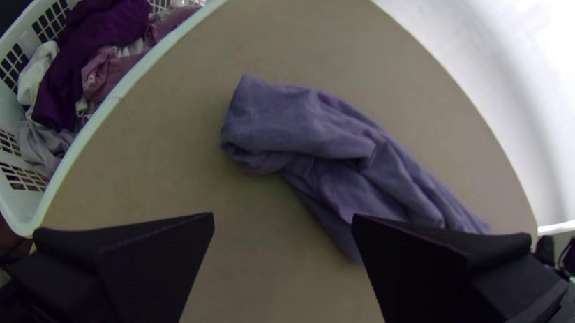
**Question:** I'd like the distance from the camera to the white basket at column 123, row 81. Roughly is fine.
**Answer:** 22 cm from the camera.

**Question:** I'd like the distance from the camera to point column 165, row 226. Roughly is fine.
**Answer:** 7 cm from the camera.

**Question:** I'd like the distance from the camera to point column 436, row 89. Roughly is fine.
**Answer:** 39 cm from the camera.

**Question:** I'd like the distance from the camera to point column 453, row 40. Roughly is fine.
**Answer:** 41 cm from the camera.

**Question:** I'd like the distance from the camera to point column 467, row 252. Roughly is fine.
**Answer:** 4 cm from the camera.

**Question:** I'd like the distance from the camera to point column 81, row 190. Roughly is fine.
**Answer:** 18 cm from the camera.

